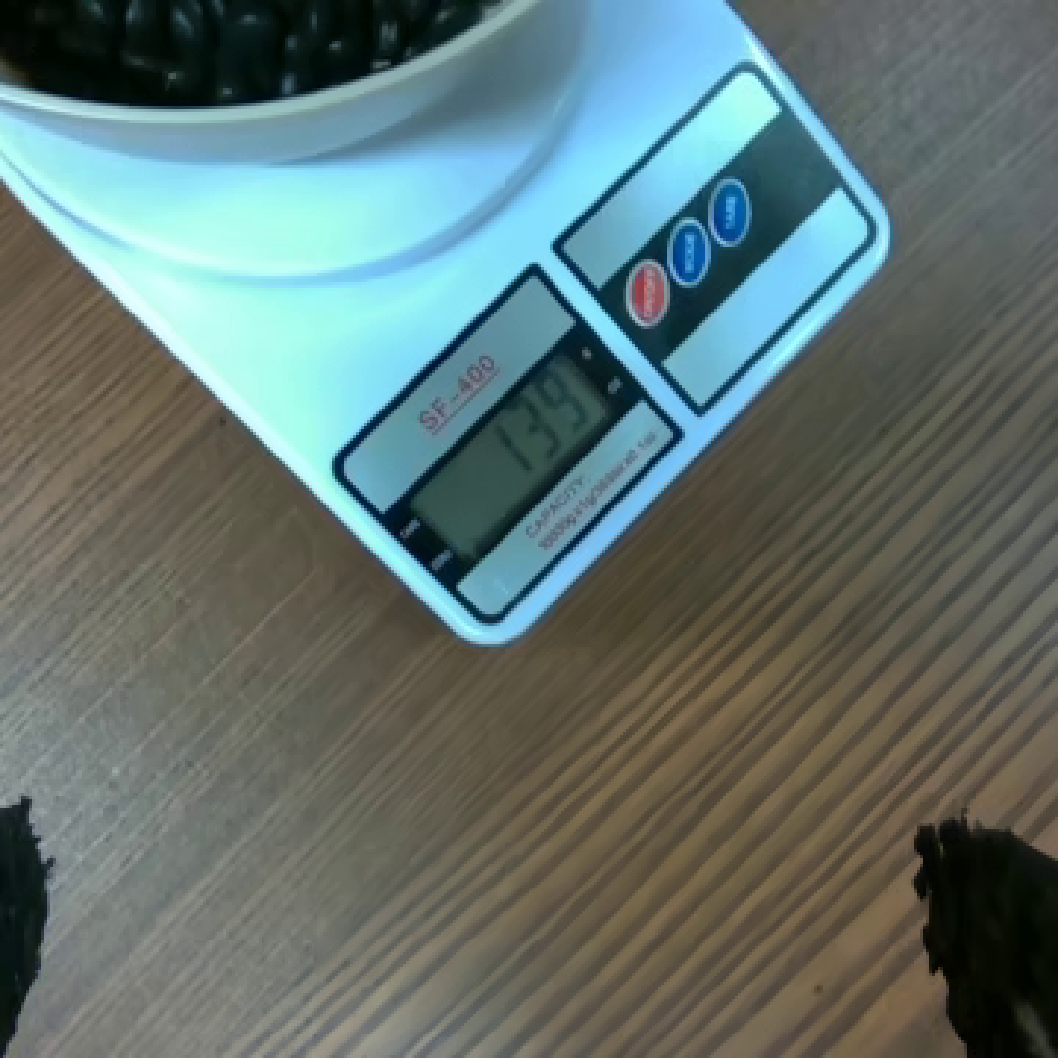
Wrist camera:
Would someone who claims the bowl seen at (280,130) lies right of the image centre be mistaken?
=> yes
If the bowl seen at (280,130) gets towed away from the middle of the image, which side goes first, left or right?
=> left
